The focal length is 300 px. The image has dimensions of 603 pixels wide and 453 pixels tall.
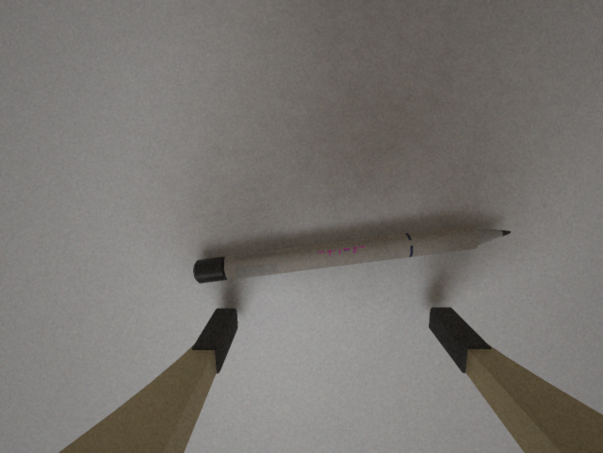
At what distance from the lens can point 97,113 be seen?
10.7 centimetres

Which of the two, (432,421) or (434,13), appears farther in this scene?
(432,421)

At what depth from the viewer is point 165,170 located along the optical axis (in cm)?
11.1

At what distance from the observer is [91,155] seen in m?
0.109

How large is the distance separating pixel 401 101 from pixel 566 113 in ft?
0.198

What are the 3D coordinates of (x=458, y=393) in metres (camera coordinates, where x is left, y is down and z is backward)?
(-0.069, 0.073, -0.131)

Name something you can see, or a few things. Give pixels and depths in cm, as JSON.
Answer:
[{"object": "pen", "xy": [343, 253], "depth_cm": 10.8}]

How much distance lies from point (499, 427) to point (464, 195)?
4.28 inches

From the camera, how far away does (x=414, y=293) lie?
12.1cm

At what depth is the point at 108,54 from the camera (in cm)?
10.3

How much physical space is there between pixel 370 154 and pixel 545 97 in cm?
6.5

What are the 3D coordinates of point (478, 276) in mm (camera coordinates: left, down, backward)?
(-71, 20, -120)

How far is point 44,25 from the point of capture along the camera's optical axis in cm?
10.1

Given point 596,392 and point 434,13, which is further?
point 596,392

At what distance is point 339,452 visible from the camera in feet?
0.449

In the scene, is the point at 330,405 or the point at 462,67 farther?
the point at 330,405

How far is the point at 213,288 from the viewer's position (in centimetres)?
12.0

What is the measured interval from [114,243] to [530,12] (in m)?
0.171
